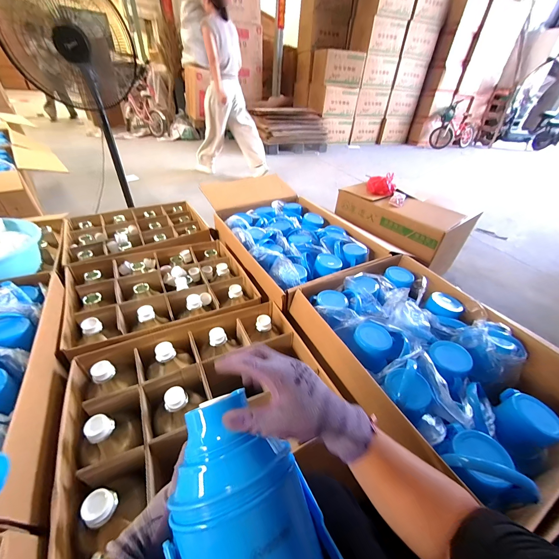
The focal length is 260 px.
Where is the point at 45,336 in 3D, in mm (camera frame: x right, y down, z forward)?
(-614, 150, 684)

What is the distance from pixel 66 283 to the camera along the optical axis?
0.920m

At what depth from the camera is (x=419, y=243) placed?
140.5 centimetres

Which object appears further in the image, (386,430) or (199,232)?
(199,232)

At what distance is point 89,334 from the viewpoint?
760 millimetres

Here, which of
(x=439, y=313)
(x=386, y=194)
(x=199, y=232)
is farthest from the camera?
(x=386, y=194)

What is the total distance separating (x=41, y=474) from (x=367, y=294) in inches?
34.31

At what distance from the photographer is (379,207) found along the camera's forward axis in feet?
4.897

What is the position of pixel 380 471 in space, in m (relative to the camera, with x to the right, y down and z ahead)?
(0.117, 0.222, 0.301)

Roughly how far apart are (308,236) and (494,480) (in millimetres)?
955

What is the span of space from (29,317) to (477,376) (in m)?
1.283

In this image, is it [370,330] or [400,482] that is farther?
[370,330]

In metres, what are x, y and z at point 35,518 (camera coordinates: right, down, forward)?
(-0.435, 0.426, 0.464)

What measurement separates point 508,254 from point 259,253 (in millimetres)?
2069

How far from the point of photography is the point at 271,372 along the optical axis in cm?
30.9

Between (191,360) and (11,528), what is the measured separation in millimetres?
439

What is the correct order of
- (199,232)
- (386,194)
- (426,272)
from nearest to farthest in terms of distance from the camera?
(426,272), (199,232), (386,194)

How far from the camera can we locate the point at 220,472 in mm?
301

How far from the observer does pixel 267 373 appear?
1.013 feet

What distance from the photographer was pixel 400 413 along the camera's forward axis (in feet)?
1.835

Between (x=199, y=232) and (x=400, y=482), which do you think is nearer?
(x=400, y=482)

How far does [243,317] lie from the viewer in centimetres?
89.5

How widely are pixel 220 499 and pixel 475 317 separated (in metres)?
0.918
